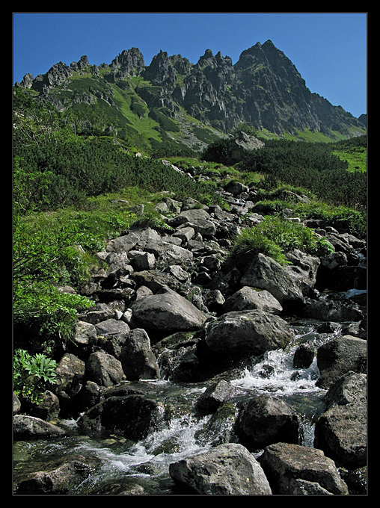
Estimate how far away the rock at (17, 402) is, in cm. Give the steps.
Edge pixels: (14, 392), (14, 415)
True size ≈ 35.3 cm
Size in pixels = 415 - 392 = 23 px
Focal length ≈ 330 px
Distance = focal length × true size / size in pixels = 330 × 35.3 / 23 = 506.5 cm
